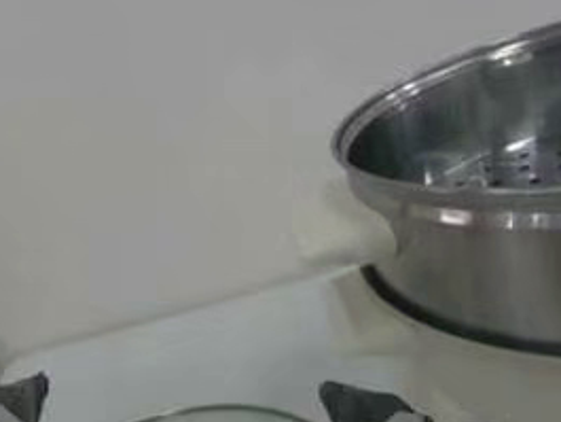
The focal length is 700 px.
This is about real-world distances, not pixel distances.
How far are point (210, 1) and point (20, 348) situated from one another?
43.5 centimetres

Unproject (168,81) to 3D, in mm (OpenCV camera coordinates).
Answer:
(-111, -127, 678)

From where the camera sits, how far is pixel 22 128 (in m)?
0.680

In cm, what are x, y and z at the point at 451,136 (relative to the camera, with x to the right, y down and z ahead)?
(11.2, -5.0, 49.6)

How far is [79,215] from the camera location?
0.714 meters

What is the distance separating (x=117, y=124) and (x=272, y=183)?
6.61 inches

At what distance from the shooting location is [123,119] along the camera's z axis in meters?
0.686

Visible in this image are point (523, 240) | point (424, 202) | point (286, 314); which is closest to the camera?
point (523, 240)

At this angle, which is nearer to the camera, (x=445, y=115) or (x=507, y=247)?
(x=507, y=247)

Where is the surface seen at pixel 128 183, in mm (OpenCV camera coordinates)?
(-159, -28, 707)

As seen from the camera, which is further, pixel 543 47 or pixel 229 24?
pixel 229 24

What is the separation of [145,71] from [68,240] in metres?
0.199

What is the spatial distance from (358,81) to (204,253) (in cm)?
23.3

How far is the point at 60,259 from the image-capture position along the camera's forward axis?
0.728m

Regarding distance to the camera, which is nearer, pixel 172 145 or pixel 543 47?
pixel 543 47

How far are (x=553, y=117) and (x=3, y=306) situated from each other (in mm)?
570

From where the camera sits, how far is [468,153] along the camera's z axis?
19.52 inches

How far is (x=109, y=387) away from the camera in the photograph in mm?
650

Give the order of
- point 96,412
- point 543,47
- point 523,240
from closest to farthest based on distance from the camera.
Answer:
point 523,240
point 543,47
point 96,412

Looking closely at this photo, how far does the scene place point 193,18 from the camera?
26.00 inches

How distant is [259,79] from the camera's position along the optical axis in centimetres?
68.5

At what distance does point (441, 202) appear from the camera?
0.310 meters

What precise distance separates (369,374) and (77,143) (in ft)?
1.179
